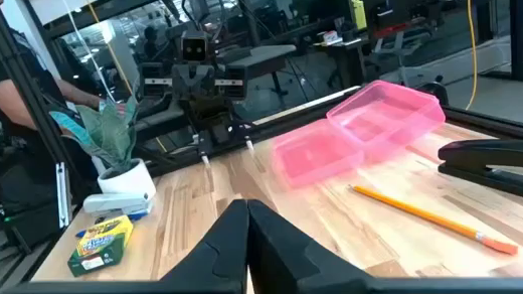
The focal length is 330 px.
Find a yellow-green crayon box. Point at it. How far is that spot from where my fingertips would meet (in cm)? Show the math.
Where the fingertips would meet: pixel (250, 211), depth ≈ 10.9 cm
Yellow-green crayon box: pixel (97, 253), depth ≈ 47.5 cm
Forward = object depth − fingertip depth = 47.5 − 10.9 = 36.6 cm
Right of the fingertips ≈ -18.8 cm
Down from the fingertips ≈ 12.3 cm
Straight-line distance = √(forward² + right² + down²) = √(36.6² + (-18.8)² + 12.3²) = 42.9 cm
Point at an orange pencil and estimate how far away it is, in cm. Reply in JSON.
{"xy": [508, 248], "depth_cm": 28.3}
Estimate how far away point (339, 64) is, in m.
2.758
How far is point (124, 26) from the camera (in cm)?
362.4
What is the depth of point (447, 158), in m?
0.411
